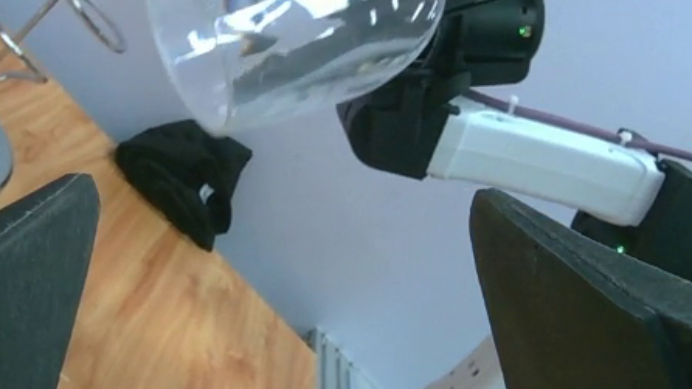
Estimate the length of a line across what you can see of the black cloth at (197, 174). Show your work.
Physical span ≈ 13.5 cm
Edge pixels: (149, 131), (230, 204)
Span in the image = √((230 - 149)² + (204 - 131)²) = 109 px
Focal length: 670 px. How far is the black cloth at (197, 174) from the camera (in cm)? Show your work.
Distance from the camera = focal length × physical span / span in the image = 670 × 13.5 / 109 = 83.0 cm
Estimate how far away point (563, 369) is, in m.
0.098
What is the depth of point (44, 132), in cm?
70.9
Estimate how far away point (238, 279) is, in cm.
84.3
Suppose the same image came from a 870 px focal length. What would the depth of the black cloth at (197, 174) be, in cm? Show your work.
Distance from the camera = focal length × physical span / span in the image = 870 × 13.5 / 109 = 107.8 cm
